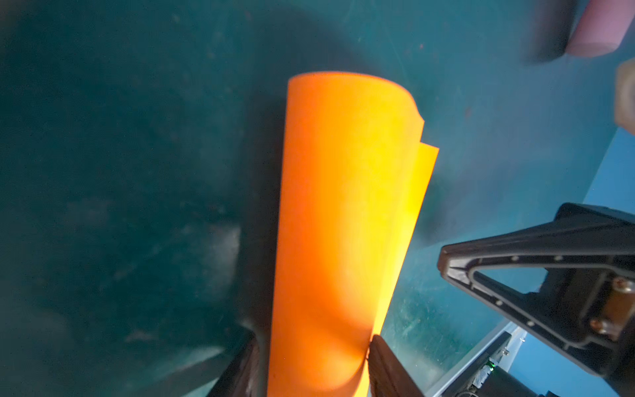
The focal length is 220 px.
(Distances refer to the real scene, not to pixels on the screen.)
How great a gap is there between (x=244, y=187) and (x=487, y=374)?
1.545ft

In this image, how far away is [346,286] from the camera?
67 mm

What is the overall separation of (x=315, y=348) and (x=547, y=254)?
0.120 meters

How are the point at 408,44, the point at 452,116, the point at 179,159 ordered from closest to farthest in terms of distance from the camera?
the point at 179,159, the point at 408,44, the point at 452,116

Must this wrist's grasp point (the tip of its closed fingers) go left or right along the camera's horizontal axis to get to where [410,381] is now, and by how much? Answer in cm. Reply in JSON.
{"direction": "right", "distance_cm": 3.1}

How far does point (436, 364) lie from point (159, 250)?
0.293 meters

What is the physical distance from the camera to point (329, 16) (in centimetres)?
6.9

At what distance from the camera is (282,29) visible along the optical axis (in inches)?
2.51

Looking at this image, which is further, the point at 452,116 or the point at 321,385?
the point at 452,116

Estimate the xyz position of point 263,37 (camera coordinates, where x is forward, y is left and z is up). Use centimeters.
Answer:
(6.2, 1.4, 4.6)

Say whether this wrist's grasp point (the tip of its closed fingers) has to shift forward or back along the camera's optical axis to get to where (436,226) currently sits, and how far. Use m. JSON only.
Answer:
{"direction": "forward", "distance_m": 0.053}

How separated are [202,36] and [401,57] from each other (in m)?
0.073

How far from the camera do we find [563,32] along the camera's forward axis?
5.95 inches

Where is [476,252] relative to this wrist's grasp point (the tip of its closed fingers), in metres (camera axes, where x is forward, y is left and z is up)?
(0.028, -0.090, 0.031)

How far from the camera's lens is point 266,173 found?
0.075 meters

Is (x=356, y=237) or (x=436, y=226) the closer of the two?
(x=356, y=237)

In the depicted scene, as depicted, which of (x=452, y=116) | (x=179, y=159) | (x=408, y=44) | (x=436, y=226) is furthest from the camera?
(x=436, y=226)

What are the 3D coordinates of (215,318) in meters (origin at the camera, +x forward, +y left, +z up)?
(0.082, 0.036, -0.036)

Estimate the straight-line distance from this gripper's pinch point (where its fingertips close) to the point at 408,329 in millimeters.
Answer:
116

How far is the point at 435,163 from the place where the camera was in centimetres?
12.4

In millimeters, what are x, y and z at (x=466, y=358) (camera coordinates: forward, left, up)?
(311, -214, -190)

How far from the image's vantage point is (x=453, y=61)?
105 millimetres

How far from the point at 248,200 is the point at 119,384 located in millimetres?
69

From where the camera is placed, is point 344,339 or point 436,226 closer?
point 344,339

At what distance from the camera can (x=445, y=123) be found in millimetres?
117

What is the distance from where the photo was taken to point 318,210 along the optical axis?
0.204 ft

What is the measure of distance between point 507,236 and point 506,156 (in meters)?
0.081
